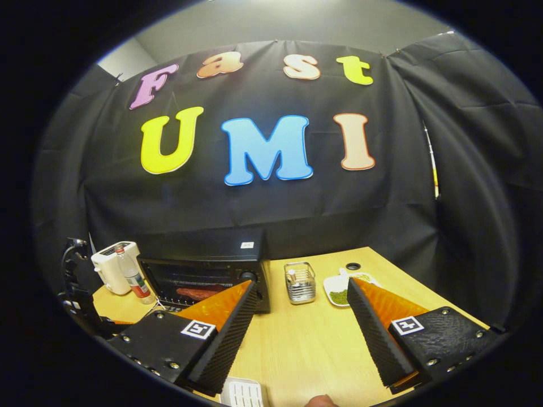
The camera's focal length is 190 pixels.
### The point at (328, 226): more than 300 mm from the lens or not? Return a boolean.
true

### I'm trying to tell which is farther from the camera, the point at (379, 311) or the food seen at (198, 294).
the food seen at (198, 294)

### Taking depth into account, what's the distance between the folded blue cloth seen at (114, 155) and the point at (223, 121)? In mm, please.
I don't see any folded blue cloth in this image.

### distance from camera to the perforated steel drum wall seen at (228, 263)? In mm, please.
This photo doesn't show any perforated steel drum wall.

